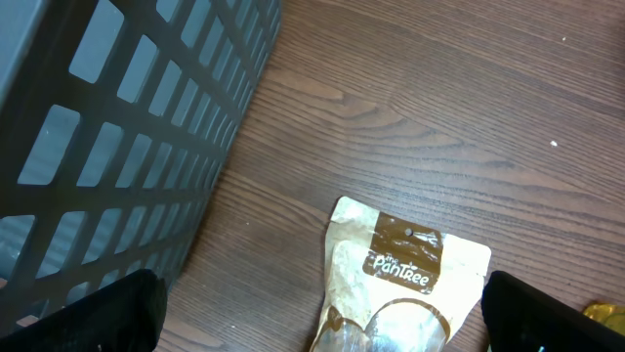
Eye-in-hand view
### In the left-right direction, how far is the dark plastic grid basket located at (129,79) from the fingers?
Probably 7.5 centimeters left.

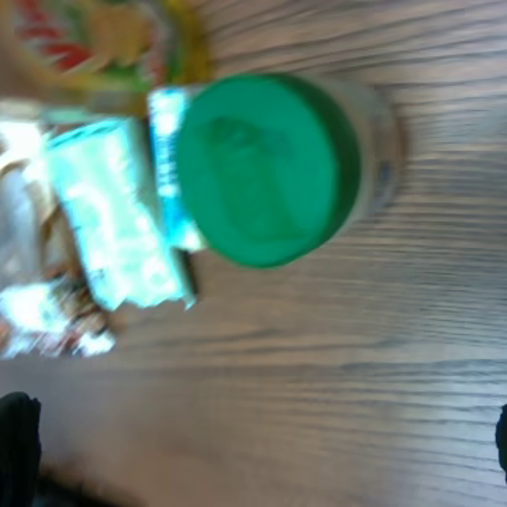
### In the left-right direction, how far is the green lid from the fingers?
Probably 0.5 centimeters left.

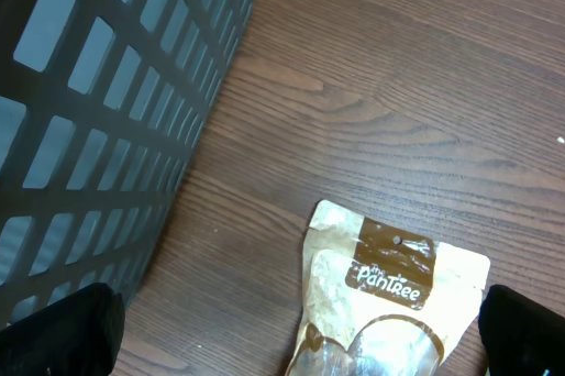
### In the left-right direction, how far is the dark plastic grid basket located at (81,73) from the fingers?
Probably 7.6 centimeters left.

